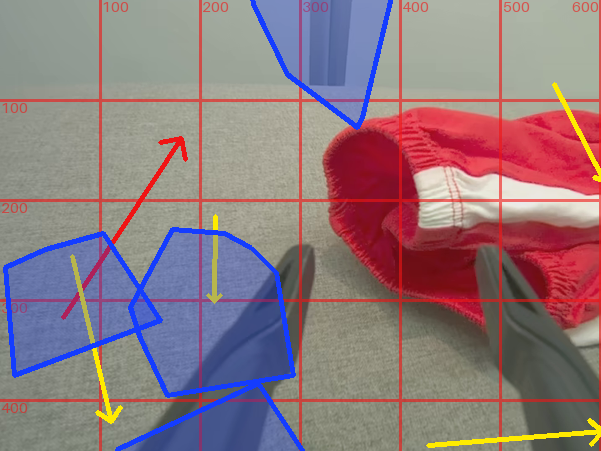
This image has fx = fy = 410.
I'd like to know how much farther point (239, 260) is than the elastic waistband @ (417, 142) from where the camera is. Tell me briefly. How much farther point (239, 260) is than the elastic waistband @ (417, 142) from the camera: 64 mm.
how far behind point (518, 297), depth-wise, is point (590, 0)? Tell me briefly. The camera's distance to point (590, 0) is greater than its distance to point (518, 297) by 607 mm.
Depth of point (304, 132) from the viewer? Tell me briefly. Point (304, 132) is at a depth of 328 mm.
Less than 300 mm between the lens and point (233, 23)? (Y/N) N
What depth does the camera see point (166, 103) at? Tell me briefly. Seen from the camera, point (166, 103) lies at a depth of 371 mm.
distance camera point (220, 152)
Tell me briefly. Looking through the camera, point (220, 152) is about 300 mm away.
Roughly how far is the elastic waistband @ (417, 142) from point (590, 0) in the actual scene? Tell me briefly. distance from the elastic waistband @ (417, 142) to point (590, 0) is roughly 838 mm
